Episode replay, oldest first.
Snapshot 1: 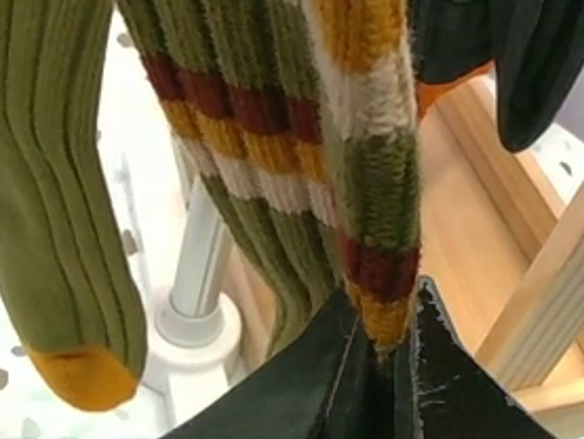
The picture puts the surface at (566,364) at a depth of 0.520 m.
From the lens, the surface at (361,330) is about 0.114 m away.
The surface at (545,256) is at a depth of 0.367 m.
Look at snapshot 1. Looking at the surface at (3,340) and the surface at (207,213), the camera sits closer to the surface at (207,213).
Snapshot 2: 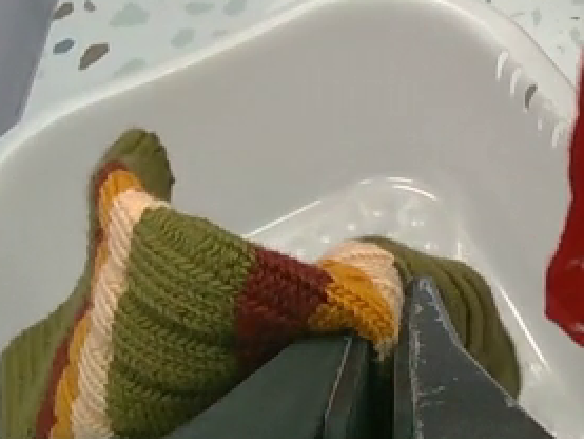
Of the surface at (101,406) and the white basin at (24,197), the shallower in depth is the surface at (101,406).
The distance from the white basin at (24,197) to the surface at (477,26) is 0.230 m.
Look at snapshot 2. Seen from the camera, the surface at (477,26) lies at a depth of 0.389 m.
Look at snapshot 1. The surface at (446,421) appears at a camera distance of 0.082 m.
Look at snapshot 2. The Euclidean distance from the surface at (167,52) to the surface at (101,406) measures 0.508 m.
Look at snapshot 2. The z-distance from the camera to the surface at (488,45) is 0.386 m.
